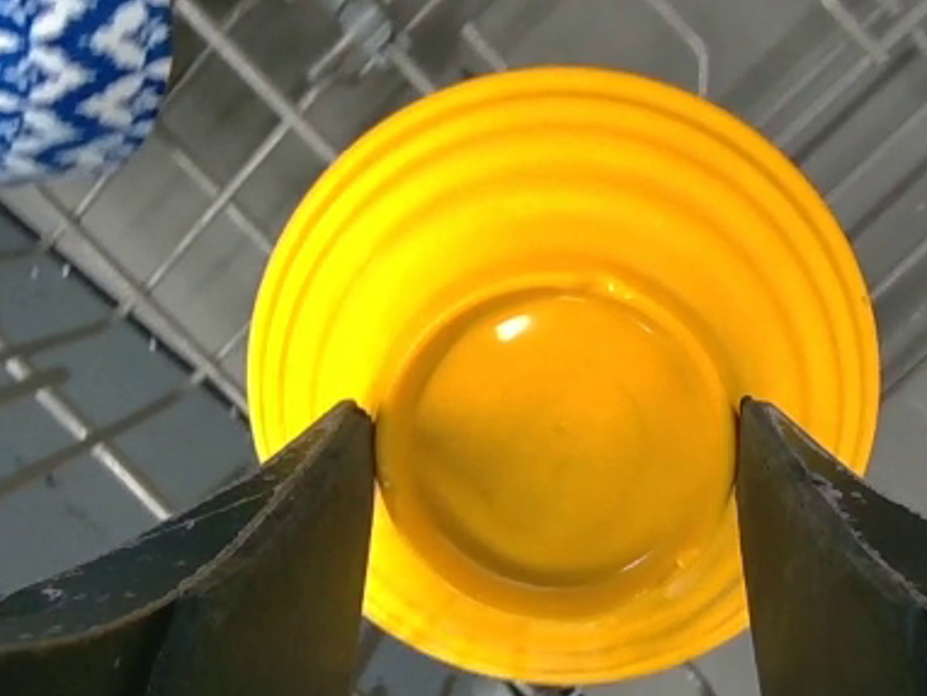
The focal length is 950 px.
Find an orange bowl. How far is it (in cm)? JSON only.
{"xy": [564, 178], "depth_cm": 14.7}
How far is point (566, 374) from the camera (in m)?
0.14
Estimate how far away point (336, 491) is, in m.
0.11
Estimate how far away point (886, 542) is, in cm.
9.2
